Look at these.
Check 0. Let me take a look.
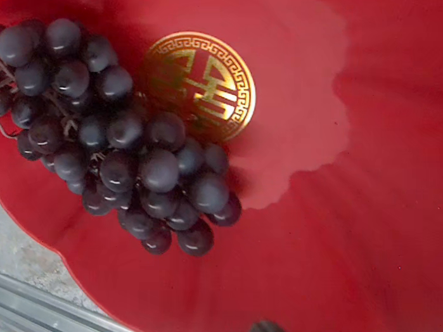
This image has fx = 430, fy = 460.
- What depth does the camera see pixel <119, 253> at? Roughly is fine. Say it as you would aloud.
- Twenty-seven centimetres
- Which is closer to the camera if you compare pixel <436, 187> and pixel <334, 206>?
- Pixel <436, 187>
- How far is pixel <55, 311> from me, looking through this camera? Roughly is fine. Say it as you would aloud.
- Thirty-nine centimetres
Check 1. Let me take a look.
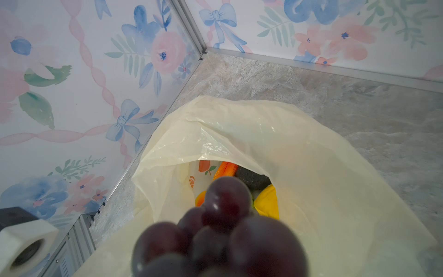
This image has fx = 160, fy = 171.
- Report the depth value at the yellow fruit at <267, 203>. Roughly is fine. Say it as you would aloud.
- Twenty-six centimetres
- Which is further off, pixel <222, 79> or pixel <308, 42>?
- Pixel <222, 79>
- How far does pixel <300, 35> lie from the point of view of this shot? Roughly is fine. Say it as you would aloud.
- Thirty-six centimetres
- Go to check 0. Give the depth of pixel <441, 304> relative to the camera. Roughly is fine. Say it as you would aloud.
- Twenty centimetres
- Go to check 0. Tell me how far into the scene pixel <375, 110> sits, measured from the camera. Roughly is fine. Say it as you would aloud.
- Twenty-one centimetres
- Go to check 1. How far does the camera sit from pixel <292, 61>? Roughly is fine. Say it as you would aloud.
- Forty-two centimetres
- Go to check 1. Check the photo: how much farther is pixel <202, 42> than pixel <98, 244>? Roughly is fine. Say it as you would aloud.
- Fourteen centimetres
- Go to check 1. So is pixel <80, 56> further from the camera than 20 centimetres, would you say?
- Yep
